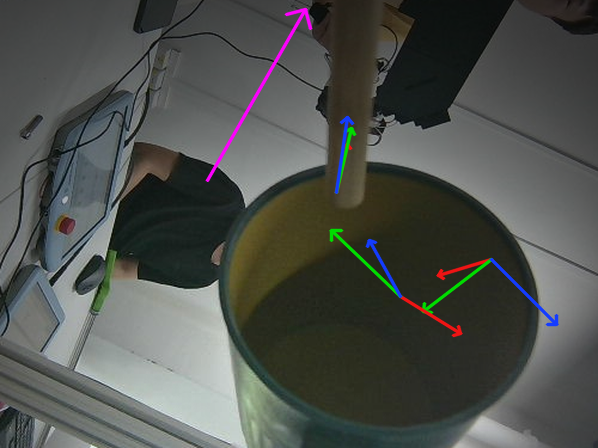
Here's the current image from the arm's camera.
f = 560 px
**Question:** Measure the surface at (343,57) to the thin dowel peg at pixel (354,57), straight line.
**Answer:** Measured point to point, the surface at (343,57) and the thin dowel peg at pixel (354,57) are 0.002 meters apart.

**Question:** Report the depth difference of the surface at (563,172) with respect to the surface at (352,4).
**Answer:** The depth of the surface at (563,172) minus the depth of the surface at (352,4) comes out to 2.214 meters.

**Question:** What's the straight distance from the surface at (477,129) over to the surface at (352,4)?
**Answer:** The segment joining the surface at (477,129) and the surface at (352,4) has a length of 2.310 meters.

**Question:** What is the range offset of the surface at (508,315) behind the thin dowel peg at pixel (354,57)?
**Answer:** The additional distance from the camera to the surface at (508,315), beyond the thin dowel peg at pixel (354,57), is 0.036 meters.

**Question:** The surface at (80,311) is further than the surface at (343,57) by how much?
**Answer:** The additional distance from the camera to the surface at (80,311), beyond the surface at (343,57), is 1.286 meters.

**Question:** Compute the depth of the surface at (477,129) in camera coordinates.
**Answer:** Along the camera's viewing axis, the surface at (477,129) is 2.278 meters out.

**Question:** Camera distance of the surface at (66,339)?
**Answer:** Relative to the camera, the surface at (66,339) sits at a depth of 1.358 meters.

